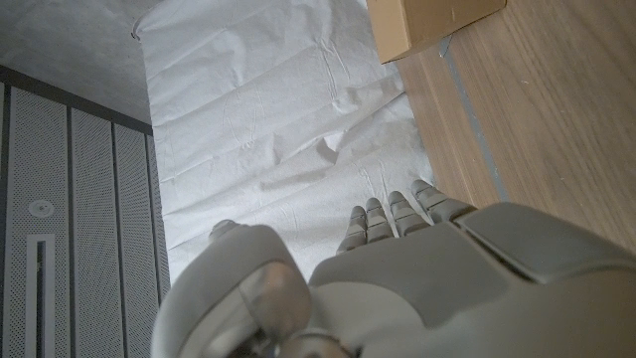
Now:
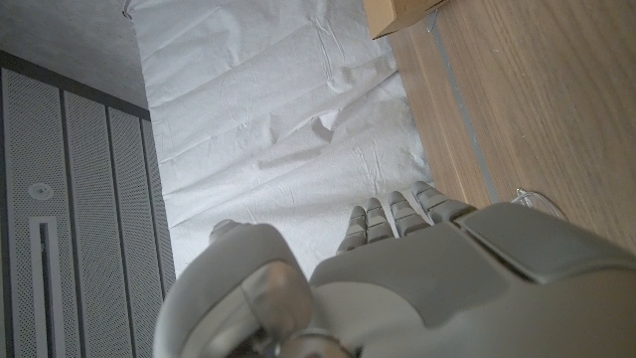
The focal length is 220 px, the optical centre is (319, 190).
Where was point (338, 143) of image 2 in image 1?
[343, 165]
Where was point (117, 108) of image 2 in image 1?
[123, 125]
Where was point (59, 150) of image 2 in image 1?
[62, 167]
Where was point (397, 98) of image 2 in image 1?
[404, 120]
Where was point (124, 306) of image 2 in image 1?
[119, 328]
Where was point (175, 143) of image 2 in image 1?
[177, 162]
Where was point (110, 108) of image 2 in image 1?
[116, 125]
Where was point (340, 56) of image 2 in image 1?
[345, 76]
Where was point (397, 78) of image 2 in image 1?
[405, 99]
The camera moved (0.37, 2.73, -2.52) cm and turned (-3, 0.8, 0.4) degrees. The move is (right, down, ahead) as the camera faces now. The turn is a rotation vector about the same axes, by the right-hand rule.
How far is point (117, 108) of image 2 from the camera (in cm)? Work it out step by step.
In image 1: (123, 125)
Lens distortion: small, but non-square pixels can throw off triangulation
Estimated depth ≈ 138.6 cm
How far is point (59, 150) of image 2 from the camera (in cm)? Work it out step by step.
In image 1: (62, 167)
Lens distortion: small
With the camera's turn undone = (62, 167) rotated by (3, -0.8, -0.4) degrees = (53, 157)
Shift in y = 157 - 150 = 7 px, too small to triangulate
Estimated depth ≈ 107.8 cm
